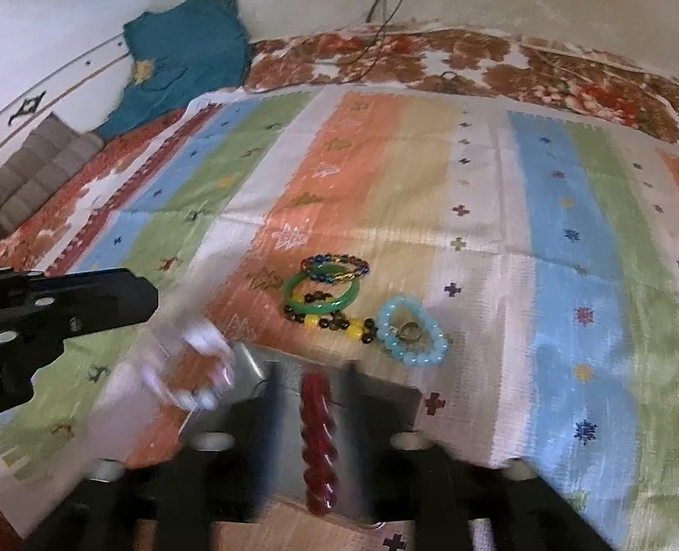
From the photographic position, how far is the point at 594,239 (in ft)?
1.15

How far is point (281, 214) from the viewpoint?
0.44 metres

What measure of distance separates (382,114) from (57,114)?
0.92 m

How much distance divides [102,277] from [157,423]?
0.20 metres

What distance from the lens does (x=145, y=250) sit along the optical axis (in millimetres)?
433

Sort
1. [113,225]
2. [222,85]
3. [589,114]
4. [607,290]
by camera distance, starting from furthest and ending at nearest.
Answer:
[222,85]
[589,114]
[113,225]
[607,290]

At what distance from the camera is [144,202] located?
514 mm

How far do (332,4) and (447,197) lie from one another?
2.621 feet

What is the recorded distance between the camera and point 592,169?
1.443 feet

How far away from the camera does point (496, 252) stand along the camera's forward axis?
353mm

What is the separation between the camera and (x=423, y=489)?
0.06m

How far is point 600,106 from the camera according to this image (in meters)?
0.56

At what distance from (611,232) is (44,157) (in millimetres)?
1127

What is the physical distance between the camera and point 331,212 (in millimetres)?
430

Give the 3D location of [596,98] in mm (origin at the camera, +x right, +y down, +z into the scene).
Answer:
(573, -394, 570)

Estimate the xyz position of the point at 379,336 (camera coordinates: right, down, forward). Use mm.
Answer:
(35, 53, 310)

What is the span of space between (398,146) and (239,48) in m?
0.67

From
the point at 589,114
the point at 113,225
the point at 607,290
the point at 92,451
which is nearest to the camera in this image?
the point at 92,451

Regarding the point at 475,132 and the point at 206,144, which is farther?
the point at 206,144

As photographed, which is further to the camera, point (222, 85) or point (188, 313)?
point (222, 85)

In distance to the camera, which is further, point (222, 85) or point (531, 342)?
point (222, 85)

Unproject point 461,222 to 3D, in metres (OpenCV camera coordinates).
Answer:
(0.137, -0.060, 0.388)

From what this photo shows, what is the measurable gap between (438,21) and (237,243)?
830 mm
